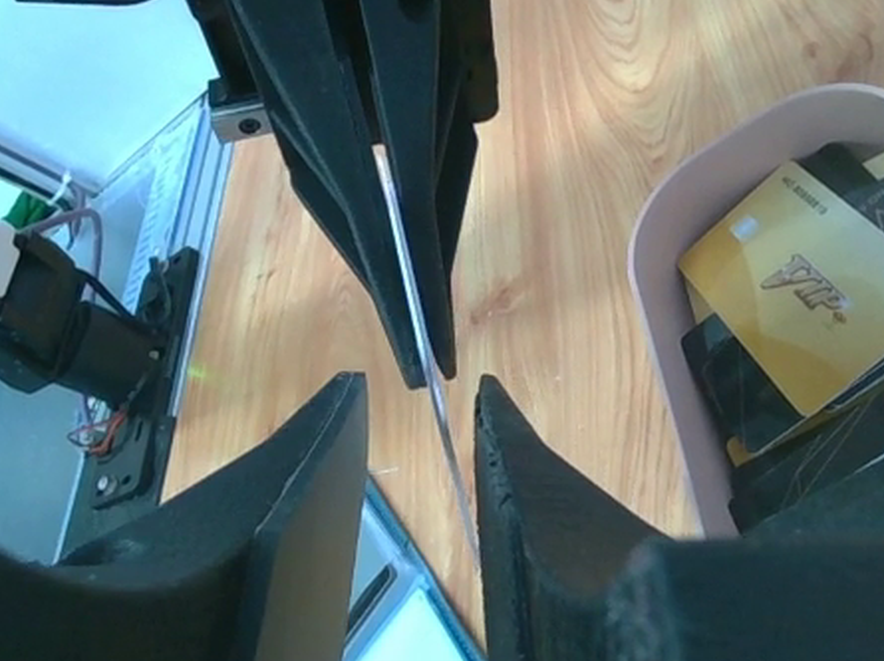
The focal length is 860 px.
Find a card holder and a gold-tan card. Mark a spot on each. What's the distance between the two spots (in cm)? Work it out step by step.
Card holder: at (857, 114), depth: about 27.6 cm
Gold-tan card: at (817, 290), depth: about 26.4 cm
Gap in the image plane: about 6.0 cm
Depth gap = 27.6 - 26.4 = 1.2 cm
Straight-line distance = sqrt(gap in the image plane^2 + depth gap^2) = sqrt(6.0^2 + 1.2^2) = 6.1 cm
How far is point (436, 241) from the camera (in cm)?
18.6
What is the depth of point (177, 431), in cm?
57.5
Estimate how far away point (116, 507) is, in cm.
58.1
